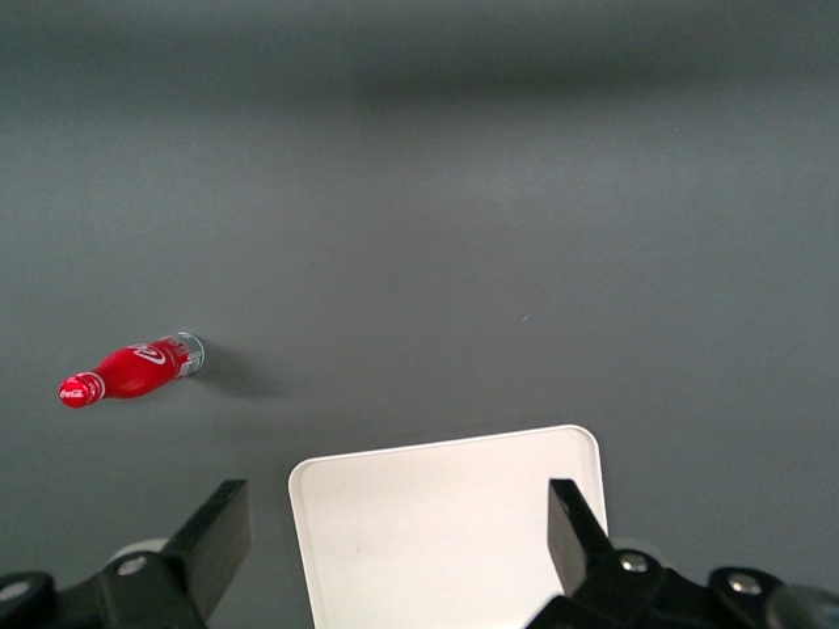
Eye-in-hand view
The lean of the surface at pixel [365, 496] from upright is 89°.
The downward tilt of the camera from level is 85°.
